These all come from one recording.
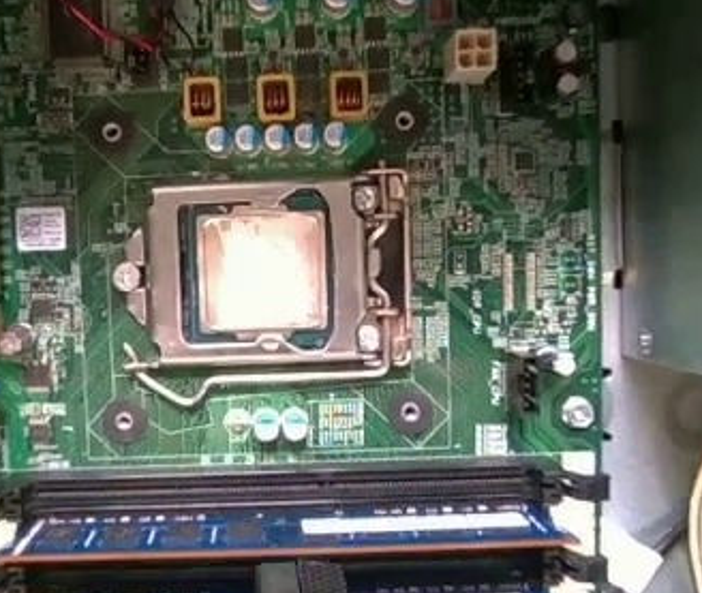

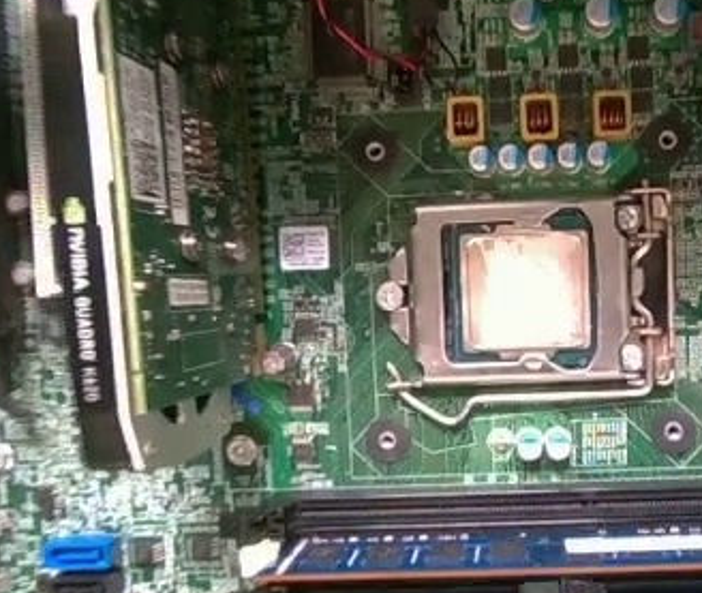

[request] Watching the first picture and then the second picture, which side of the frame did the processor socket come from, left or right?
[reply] left
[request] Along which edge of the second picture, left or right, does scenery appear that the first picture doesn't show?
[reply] left
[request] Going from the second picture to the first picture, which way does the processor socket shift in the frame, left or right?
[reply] left
